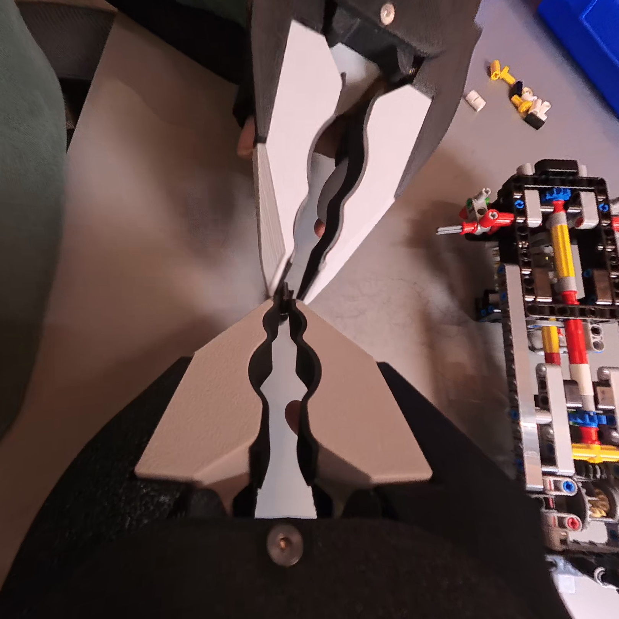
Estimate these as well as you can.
| sensor-to-point (349, 156) distance | 151 mm. |
| which nearer point (356, 347) vs point (80, 278) | Point (356, 347). |
| distance camera to point (453, 287) | 229 mm. |
| the blue plastic bin at (602, 42) behind the pale tabletop at (166, 185) (depth) | 128 mm. |
| foreground pick, point (312, 162) vs point (164, 436) | Point (164, 436). |
